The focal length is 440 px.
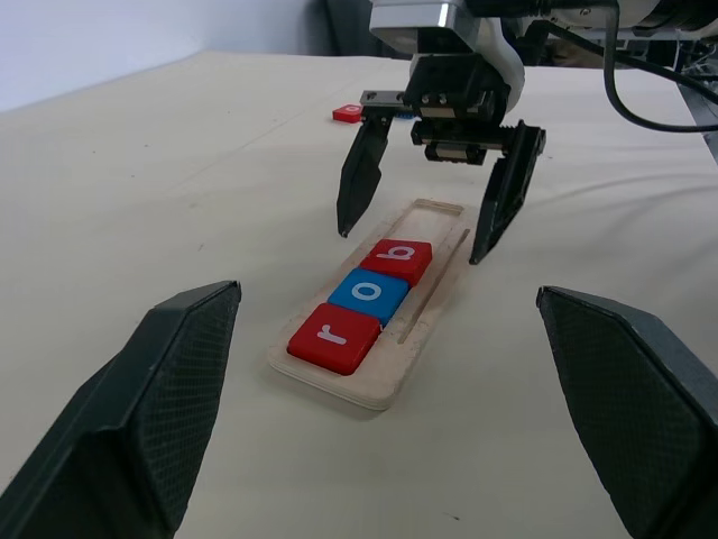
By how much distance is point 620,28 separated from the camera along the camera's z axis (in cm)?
22.0

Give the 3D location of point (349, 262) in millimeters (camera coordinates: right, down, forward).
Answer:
(-6, -6, 245)

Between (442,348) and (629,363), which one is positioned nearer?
(629,363)

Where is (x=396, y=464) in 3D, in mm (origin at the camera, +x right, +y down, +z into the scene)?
(13, 68, 155)

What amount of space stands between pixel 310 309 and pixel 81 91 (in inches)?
24.70

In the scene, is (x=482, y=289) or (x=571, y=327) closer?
(x=571, y=327)

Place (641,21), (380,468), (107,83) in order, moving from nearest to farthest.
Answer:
1. (380,468)
2. (641,21)
3. (107,83)

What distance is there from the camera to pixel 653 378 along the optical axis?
0.065 meters

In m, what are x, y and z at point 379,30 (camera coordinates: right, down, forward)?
(0.009, -0.104, 0.188)

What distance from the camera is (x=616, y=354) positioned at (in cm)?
7.4

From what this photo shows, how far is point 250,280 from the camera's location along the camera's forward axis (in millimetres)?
243

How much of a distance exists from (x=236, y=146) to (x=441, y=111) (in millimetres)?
258

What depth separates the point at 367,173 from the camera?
0.262 m

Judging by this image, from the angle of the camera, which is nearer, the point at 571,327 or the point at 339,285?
the point at 571,327

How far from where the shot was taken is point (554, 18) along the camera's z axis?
0.199 m

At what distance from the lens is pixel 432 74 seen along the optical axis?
0.677 feet

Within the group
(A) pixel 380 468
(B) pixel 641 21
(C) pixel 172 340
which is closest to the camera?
(C) pixel 172 340

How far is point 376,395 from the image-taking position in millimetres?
176

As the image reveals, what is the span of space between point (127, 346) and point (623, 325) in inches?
3.16

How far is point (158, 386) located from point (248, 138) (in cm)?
40.7

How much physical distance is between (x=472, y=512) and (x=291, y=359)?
0.302 ft

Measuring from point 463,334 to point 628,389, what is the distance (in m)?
0.139

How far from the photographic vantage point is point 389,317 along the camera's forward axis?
207mm
